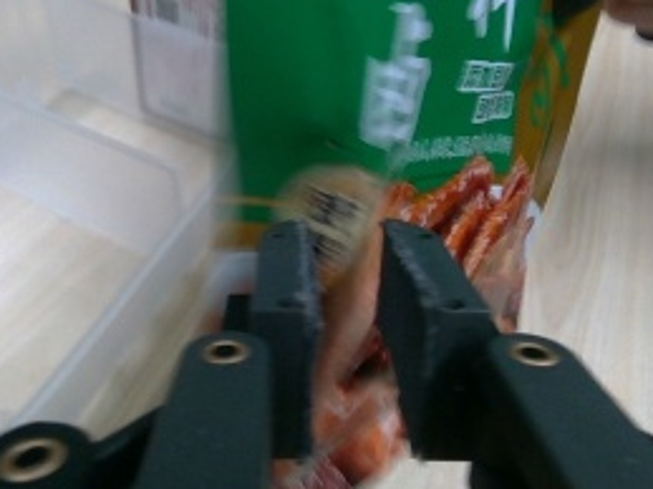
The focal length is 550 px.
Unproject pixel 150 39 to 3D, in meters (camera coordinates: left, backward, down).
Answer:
(0.082, -0.249, -0.096)

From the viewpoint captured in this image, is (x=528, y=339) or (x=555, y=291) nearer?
(x=528, y=339)

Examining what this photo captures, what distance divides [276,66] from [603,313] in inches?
8.32

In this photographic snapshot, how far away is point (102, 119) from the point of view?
287 mm

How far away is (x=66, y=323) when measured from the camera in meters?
0.21

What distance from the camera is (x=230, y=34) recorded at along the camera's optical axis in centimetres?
12.4

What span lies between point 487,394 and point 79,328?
18.1 cm

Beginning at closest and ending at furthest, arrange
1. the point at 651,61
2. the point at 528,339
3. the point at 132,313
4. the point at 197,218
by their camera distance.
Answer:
the point at 528,339
the point at 132,313
the point at 197,218
the point at 651,61

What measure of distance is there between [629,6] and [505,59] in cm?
14.6

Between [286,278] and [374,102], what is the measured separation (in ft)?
0.20

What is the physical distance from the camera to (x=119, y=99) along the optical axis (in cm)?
28.7

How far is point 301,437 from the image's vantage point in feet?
0.26

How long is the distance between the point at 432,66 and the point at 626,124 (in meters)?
0.29

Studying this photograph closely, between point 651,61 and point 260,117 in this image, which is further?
point 651,61

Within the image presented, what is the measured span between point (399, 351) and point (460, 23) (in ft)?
0.30

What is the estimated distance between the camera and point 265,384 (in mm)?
64

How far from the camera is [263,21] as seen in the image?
121mm

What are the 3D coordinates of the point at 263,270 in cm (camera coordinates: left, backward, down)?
(1.0, -8.7, 0.4)

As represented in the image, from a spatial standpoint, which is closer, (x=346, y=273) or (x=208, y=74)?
(x=346, y=273)

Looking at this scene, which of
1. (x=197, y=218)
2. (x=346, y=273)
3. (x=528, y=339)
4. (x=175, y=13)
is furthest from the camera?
(x=175, y=13)

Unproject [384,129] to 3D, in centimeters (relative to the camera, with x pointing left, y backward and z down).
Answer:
(-1.4, -13.4, -2.8)

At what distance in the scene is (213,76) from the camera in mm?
253

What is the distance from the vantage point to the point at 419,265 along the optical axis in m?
0.09
